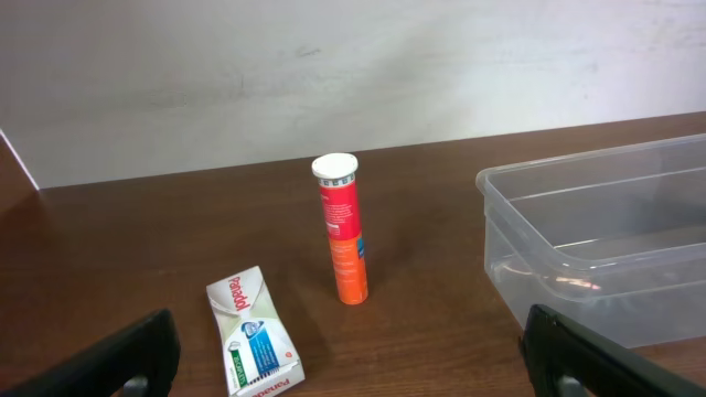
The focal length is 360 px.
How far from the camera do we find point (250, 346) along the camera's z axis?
25.7 cm

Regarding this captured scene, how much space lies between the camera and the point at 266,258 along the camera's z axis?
1.314ft

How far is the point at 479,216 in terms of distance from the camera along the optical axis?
424 millimetres

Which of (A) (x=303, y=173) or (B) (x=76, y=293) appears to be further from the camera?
(A) (x=303, y=173)

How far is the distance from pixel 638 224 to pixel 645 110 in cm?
40.0

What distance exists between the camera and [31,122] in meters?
0.593

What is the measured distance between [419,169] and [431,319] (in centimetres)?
28.7

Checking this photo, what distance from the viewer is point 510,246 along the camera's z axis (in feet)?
0.867

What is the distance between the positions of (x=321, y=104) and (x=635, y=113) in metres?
0.551

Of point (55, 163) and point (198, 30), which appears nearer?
point (198, 30)

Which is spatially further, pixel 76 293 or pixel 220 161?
pixel 220 161

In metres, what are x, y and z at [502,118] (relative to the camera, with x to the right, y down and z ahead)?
(0.257, -0.141, 0.620)

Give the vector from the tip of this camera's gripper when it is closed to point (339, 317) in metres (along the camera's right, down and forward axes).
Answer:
(-0.012, 0.070, 0.222)

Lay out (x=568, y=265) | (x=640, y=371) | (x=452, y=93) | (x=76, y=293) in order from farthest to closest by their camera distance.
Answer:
1. (x=452, y=93)
2. (x=76, y=293)
3. (x=568, y=265)
4. (x=640, y=371)

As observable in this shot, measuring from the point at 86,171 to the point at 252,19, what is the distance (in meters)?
0.413

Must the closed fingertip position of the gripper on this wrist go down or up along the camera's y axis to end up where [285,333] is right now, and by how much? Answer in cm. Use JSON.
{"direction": "down", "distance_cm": 6.6}

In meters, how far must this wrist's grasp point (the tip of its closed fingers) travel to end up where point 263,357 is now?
0.183

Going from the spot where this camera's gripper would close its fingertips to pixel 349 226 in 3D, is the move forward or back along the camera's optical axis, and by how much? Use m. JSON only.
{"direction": "forward", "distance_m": 0.188}

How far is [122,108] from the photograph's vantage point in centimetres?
58.7

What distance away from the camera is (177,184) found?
596 mm

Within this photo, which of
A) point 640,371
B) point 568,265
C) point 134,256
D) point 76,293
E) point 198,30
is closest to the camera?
point 640,371

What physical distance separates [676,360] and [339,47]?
0.525 metres

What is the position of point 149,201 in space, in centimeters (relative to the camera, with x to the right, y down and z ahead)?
(-31.8, 0.2, 55.4)

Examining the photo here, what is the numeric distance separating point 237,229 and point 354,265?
0.700 feet

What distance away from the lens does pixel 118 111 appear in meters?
0.589

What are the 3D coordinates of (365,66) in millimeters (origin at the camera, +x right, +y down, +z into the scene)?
(18, -212, 569)

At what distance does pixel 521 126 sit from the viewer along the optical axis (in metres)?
0.629
